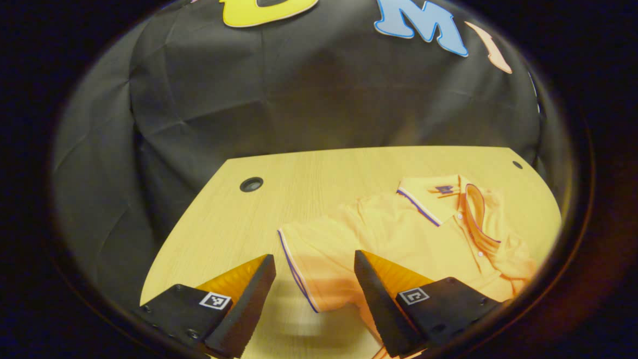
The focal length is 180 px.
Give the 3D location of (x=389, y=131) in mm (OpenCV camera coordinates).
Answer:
(204, -154, 452)

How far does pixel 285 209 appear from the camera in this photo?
31.4 cm

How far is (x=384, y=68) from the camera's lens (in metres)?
0.329

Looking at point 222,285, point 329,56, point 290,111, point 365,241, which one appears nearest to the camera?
point 222,285

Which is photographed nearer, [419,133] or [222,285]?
[222,285]

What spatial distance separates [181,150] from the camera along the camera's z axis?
469 mm

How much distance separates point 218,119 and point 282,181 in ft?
0.968

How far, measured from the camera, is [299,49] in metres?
0.308

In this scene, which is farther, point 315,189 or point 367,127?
point 367,127

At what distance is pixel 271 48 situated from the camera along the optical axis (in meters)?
0.303

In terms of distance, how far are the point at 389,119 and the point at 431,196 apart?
0.267 m

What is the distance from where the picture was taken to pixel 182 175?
1.743 ft

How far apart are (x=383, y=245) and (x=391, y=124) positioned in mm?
372

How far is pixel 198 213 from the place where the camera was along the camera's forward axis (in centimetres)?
31.2

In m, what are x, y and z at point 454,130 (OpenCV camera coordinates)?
(0.459, -0.184, 0.429)

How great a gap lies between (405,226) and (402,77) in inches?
15.99

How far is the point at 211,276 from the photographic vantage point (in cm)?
19.3

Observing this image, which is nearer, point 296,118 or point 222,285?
point 222,285

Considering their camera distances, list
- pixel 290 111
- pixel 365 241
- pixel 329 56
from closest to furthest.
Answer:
pixel 365 241 < pixel 329 56 < pixel 290 111

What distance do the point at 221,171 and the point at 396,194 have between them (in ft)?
1.508

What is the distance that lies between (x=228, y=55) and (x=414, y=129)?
587mm

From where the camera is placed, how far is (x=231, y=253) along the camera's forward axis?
0.233m

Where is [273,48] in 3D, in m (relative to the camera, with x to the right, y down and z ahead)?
(-0.107, -0.370, 0.303)
